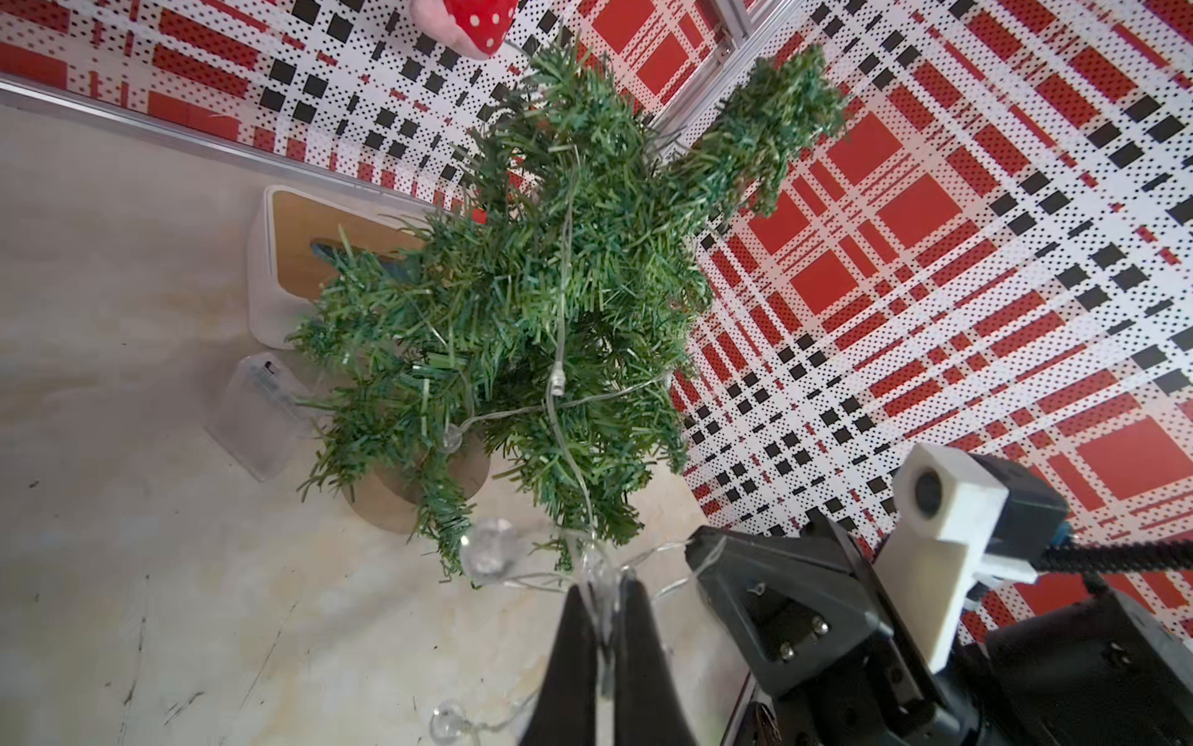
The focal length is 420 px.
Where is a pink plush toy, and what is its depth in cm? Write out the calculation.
Pixel: (466, 24)
Edges: (420, 29), (507, 29)
Size in pixels = 507 − 420 = 87 px
Real size ≈ 7.8 cm
Distance from the camera = focal length × real size / size in pixels = 420 × 7.8 / 87 = 37.7 cm
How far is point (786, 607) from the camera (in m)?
0.21
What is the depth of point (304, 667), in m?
0.26
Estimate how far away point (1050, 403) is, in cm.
51.6
